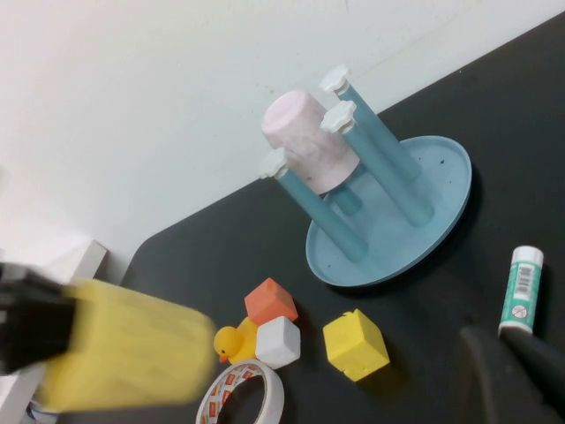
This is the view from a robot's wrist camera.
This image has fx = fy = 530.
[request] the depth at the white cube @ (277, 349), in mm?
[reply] About 480 millimeters
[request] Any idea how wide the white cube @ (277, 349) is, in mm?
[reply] About 39 millimeters
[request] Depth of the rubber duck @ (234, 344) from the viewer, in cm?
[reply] About 52.3 centimeters
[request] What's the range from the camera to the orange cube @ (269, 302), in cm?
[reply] About 50.9 centimeters
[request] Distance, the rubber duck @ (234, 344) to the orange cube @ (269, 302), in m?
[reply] About 0.057 meters
